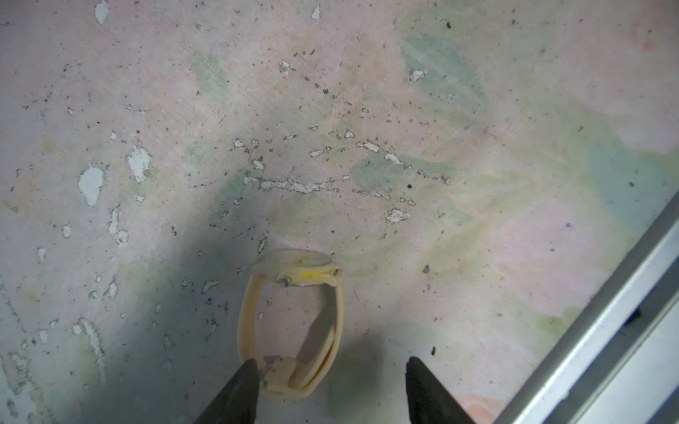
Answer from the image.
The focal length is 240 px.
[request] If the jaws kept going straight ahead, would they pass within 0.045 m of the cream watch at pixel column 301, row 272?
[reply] Yep
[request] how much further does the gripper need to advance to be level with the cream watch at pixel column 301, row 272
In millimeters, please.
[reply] 34 mm
